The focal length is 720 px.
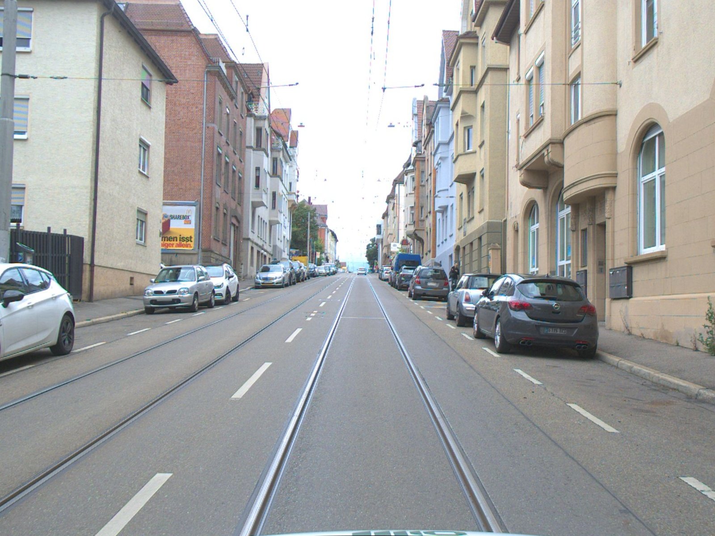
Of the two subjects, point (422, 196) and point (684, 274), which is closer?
point (684, 274)

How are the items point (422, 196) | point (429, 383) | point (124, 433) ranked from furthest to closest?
point (422, 196), point (429, 383), point (124, 433)

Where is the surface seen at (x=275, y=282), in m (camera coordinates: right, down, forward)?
(-5.12, 0.90, 45.28)

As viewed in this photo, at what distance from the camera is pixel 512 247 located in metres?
28.8

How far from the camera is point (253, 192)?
59514 millimetres

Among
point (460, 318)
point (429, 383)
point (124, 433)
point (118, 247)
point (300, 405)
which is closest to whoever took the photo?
point (124, 433)

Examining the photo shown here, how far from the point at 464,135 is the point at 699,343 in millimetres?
27299

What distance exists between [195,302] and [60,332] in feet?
35.8

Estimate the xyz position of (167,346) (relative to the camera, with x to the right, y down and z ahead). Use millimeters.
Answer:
(-3473, 1380, 13305)

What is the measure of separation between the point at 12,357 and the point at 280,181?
62790 millimetres

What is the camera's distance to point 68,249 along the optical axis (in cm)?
2373

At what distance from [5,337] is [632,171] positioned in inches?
519

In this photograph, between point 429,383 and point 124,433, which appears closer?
point 124,433

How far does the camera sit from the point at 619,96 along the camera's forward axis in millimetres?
17188

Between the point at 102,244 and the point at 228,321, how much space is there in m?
8.44

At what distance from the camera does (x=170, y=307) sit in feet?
71.7

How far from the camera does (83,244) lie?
932 inches

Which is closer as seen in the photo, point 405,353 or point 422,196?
point 405,353

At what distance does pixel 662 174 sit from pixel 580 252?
4.92 m

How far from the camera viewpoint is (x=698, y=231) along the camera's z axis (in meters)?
13.0

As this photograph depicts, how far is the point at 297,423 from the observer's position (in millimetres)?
7144

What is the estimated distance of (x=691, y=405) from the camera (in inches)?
338

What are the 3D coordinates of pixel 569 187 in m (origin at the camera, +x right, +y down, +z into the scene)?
(5.61, -2.03, 18.93)
